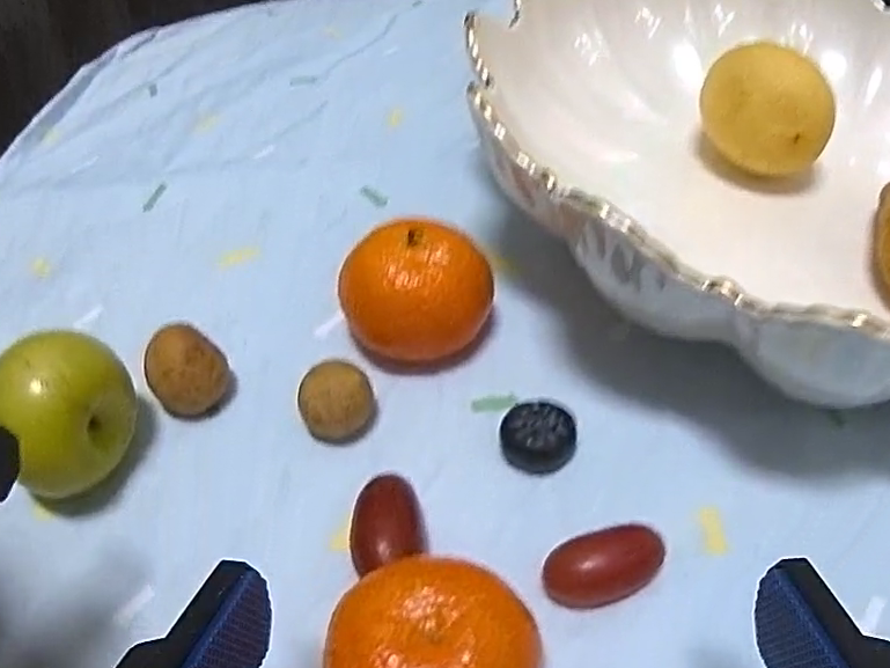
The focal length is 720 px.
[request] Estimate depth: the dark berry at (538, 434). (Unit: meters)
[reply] 0.191 m
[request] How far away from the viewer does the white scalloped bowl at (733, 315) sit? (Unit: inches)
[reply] 6.3 in
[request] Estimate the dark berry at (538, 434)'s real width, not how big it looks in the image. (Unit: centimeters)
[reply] 2.1 cm
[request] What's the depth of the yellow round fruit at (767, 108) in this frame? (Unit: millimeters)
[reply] 239 mm
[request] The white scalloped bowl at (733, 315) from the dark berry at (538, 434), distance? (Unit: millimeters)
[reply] 62 mm
